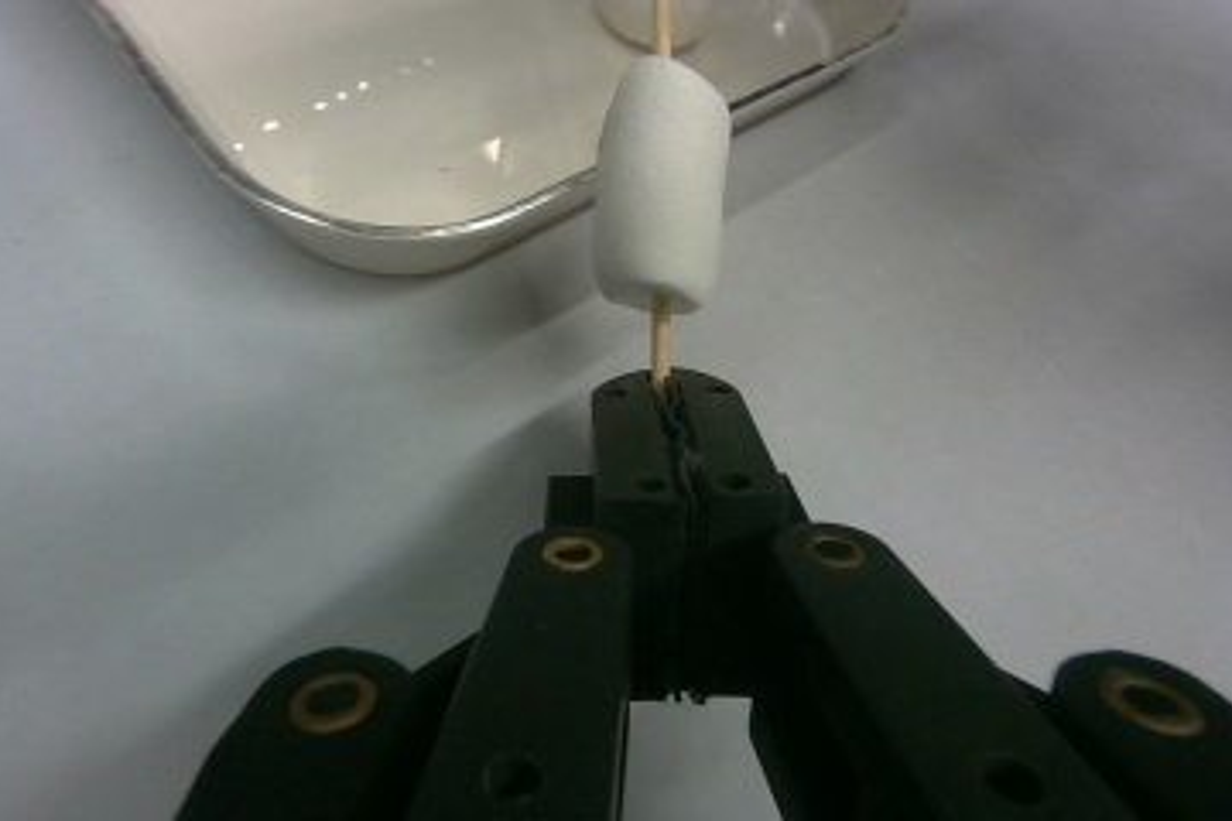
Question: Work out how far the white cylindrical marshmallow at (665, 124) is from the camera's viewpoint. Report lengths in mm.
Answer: 77 mm

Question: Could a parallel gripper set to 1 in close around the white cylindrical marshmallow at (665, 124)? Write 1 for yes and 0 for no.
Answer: 1

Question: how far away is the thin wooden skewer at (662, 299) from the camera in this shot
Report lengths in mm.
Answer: 84 mm

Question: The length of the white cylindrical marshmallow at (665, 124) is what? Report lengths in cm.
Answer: 2.6 cm

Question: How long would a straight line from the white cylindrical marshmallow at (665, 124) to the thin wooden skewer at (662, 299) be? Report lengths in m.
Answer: 0.019 m

